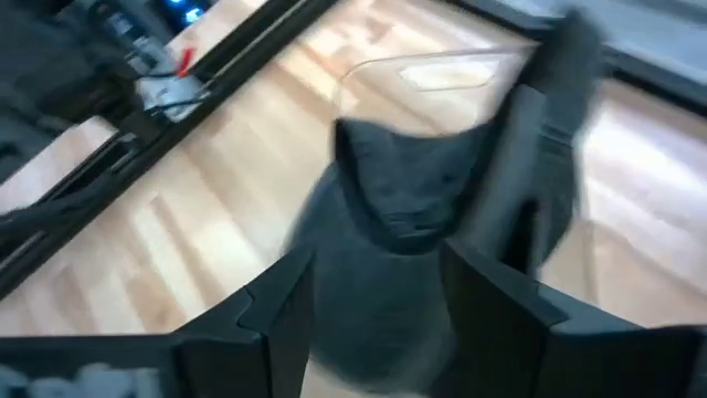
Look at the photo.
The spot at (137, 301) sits 38.1cm from the camera.
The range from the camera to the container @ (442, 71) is 39.5cm.
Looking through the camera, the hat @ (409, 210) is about 27.1cm away.
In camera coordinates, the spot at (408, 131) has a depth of 37.4cm.
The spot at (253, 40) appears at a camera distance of 47.9cm.
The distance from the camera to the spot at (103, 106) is 38.6cm.
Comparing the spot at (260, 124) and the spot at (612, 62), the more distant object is the spot at (260, 124).
